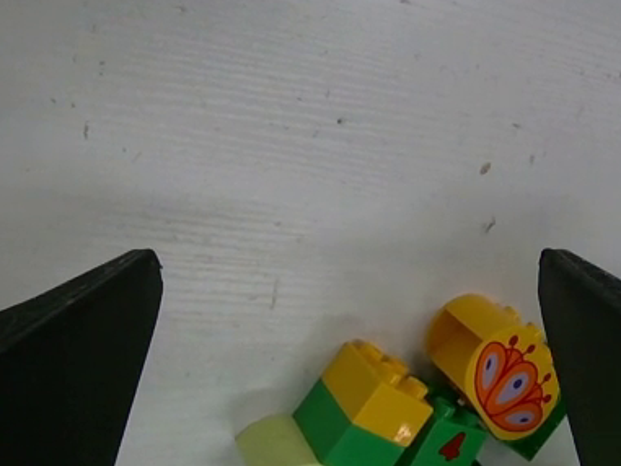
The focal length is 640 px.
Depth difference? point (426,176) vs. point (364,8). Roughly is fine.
By about 3cm.
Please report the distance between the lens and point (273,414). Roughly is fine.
It's about 26cm away.
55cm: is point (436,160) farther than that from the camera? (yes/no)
no
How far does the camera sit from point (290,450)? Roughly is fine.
Looks like 25cm.
